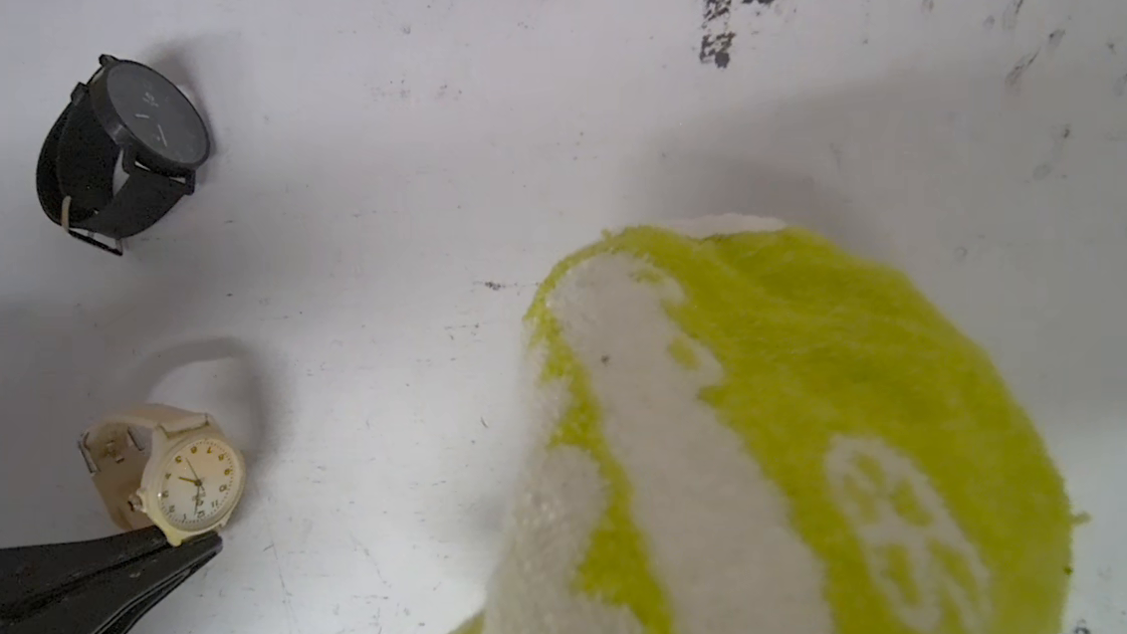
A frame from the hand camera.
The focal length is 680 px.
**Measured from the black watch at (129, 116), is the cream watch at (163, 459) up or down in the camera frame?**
down

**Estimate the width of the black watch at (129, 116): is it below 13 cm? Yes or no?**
yes

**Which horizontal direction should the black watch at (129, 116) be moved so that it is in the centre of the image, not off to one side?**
right

